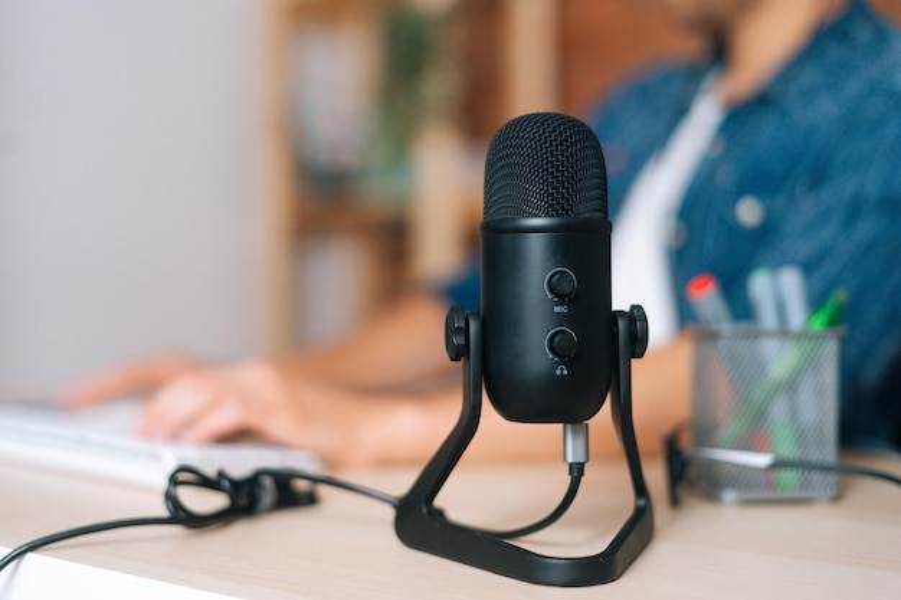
**Depth order question: does the green marker at x=782, y=371 come after the black microphone at x=547, y=271 going away from the camera?**
yes

**which is nearer, the microphone tripod stand at x=495, y=548 or the metal mesh pen holder at x=766, y=410**
the microphone tripod stand

**Any idea how far the metal mesh pen holder at x=766, y=410 is from the pen at x=770, y=350 in cm?**
3.6 centimeters

**ok so point x=893, y=187 and point x=749, y=364, which one is further away from the camera in this shot**
point x=893, y=187

**ok so point x=700, y=488 and point x=500, y=197, which one is further away from the camera in this shot**
point x=700, y=488

